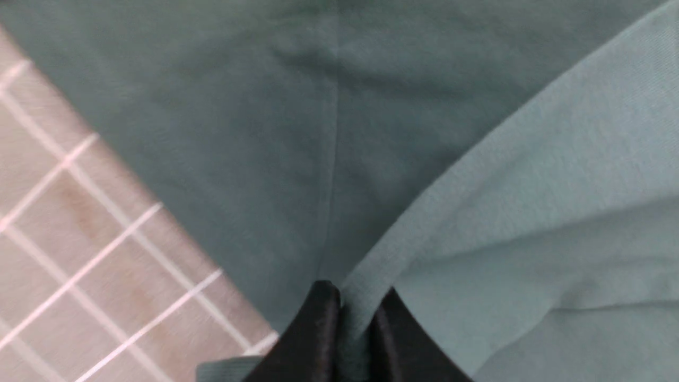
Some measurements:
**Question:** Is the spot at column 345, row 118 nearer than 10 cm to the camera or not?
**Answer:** no

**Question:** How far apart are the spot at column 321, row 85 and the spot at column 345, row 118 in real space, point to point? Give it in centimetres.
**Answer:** 1.5

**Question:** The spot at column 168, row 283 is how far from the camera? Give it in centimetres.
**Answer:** 21.4

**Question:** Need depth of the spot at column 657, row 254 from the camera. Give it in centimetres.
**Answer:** 18.7

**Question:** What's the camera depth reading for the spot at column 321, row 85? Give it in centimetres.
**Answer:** 18.1

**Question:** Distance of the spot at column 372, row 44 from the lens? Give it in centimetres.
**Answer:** 17.4

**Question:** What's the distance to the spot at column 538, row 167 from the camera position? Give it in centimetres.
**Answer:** 17.7

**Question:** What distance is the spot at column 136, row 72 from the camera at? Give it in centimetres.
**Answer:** 18.9

